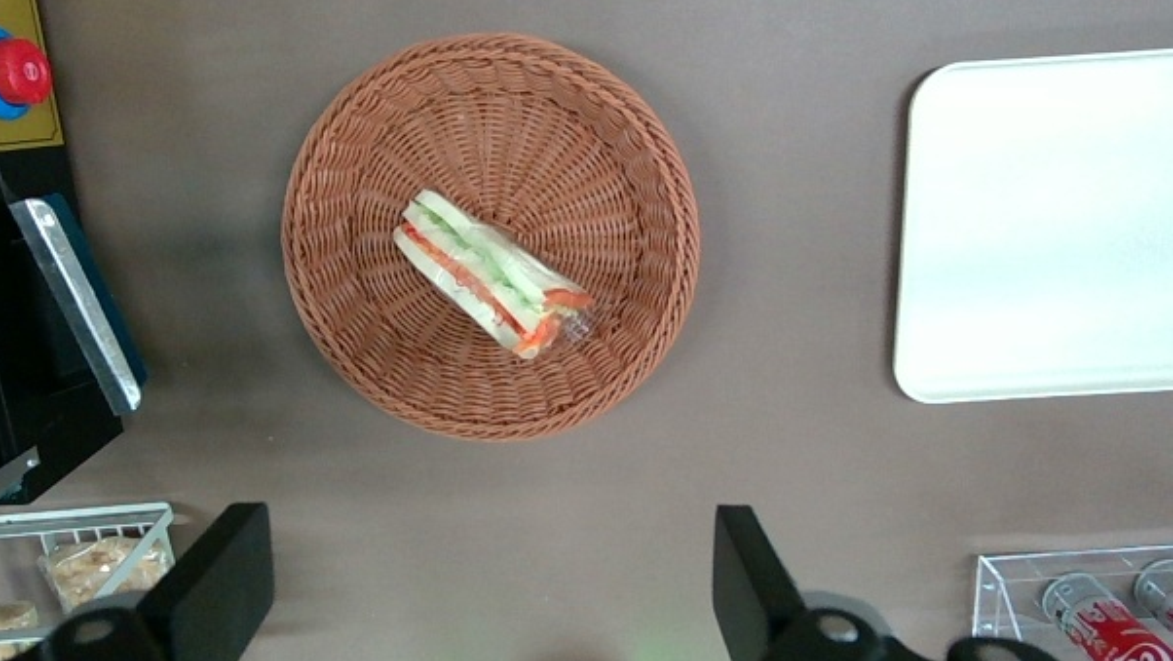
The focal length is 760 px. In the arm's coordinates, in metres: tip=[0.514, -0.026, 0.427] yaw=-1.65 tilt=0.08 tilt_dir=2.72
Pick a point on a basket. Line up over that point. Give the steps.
Basket: pixel (567, 137)
Going straight down, the gripper lands at: (550, 209)
Gap right in the image ≈ 0.013 m
Gap up in the image ≈ 0.053 m
Image right, in the arm's axes = (cos(yaw), sin(yaw)) = (cos(-1.65), sin(-1.65)) = (-0.079, -0.997)
Image up, in the arm's axes = (-sin(yaw), cos(yaw)) = (0.997, -0.079)
Move = gap right × image right + gap up × image up = 0.013 × (-0.079, -0.997) + 0.053 × (0.997, -0.079) = (0.052, -0.017) m
New position = tip + move = (0.514, -0.026) + (0.052, -0.017) = (0.566, -0.043) m
Distance to move = √(0.052² + (-0.017)²) = 0.055 m
Lined up to begin with (within 0.02 m)? 0.055 ≥ 0.02, so no
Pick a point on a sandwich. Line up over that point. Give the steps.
Sandwich: pixel (491, 273)
Going straight down, the gripper lands at: (550, 209)
Gap right in the image ≈ -0.036 m
Gap up in the image ≈ -0.028 m
Image right, in the arm's axes = (cos(yaw), sin(yaw)) = (cos(-1.65), sin(-1.65)) = (-0.079, -0.997)
Image up, in the arm's axes = (-sin(yaw), cos(yaw)) = (0.997, -0.079)
Move = gap right × image right + gap up × image up = -0.036 × (-0.079, -0.997) + (-0.028) × (0.997, -0.079) = (-0.025, 0.038) m
New position = tip + move = (0.514, -0.026) + (-0.025, 0.038) = (0.489, 0.012) m
Distance to move = √((-0.025)² + 0.038²) = 0.045 m
Lined up to begin with (within 0.02 m)? 0.045 ≥ 0.02, so no
